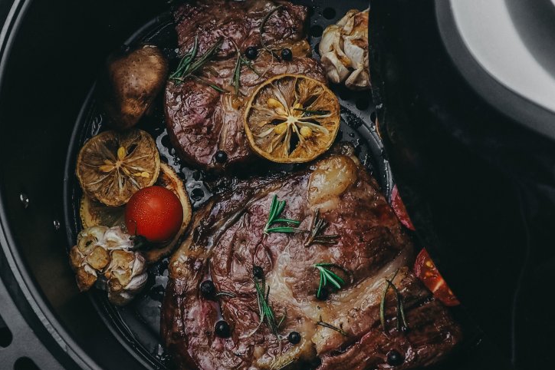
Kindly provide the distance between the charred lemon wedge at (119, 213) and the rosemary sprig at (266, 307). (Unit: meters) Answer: about 0.107 m
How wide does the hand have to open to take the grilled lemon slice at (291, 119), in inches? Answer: about 2.1 in
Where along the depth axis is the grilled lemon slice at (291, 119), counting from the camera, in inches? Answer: about 16.4 in
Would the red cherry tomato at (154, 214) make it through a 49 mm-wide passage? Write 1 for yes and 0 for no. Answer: 1
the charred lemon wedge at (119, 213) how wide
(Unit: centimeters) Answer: about 5.7 cm
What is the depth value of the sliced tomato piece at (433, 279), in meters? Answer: about 0.413 m
